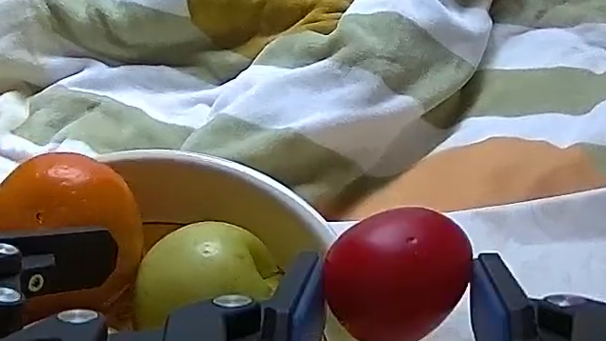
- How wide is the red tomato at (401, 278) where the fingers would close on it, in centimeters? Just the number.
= 3.1
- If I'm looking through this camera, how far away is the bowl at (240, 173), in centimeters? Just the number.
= 26.6
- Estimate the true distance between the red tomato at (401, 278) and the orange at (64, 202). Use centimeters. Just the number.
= 13.1
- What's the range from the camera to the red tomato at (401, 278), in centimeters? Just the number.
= 13.4
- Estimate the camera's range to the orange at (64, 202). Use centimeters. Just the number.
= 20.9
